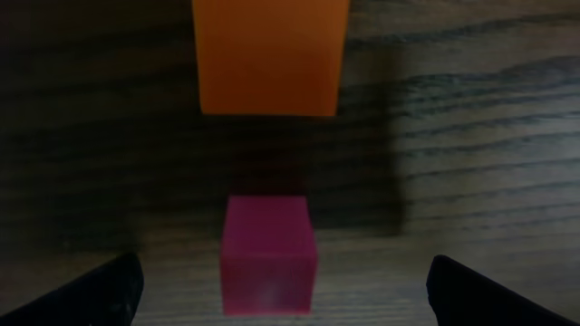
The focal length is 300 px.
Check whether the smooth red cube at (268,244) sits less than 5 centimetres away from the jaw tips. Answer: yes
